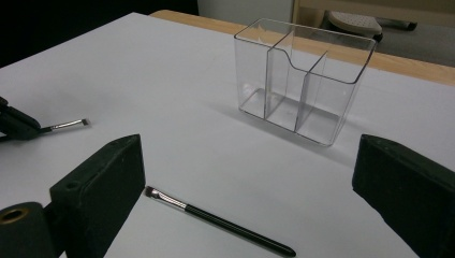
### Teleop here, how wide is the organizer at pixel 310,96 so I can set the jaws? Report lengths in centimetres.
12.8

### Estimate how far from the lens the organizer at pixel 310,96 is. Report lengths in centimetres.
23.1

